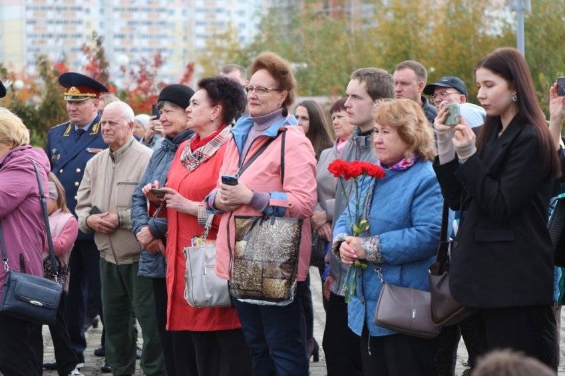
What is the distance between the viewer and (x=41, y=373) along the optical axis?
22.2ft

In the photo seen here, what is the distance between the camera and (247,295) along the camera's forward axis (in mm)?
5915

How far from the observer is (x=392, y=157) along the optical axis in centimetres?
552

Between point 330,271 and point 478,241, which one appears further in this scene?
point 330,271

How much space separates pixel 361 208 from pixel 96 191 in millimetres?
3080

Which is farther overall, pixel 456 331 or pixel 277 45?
pixel 277 45

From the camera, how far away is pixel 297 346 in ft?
20.0

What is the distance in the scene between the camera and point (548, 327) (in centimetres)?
496

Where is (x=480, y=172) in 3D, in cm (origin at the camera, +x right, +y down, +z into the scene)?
(94, -8, 485)

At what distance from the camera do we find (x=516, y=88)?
198 inches

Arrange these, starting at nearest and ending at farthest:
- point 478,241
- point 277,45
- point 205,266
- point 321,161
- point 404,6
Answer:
point 478,241, point 205,266, point 321,161, point 404,6, point 277,45

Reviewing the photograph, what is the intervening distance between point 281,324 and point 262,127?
120 cm

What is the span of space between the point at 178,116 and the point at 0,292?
1817mm

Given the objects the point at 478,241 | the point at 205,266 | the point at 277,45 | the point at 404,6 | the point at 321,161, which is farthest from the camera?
the point at 277,45

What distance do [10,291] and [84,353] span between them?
336 centimetres

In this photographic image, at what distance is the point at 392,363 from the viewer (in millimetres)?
5304

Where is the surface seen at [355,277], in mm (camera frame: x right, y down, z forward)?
(390, 483, 5523)

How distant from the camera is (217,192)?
20.0ft

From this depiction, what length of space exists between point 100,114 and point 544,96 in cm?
1077

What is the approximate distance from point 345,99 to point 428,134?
264cm

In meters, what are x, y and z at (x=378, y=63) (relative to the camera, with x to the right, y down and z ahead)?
(2.79, -3.60, 29.69)

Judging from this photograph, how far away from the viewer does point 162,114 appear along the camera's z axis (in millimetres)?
7376

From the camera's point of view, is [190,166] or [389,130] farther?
[190,166]
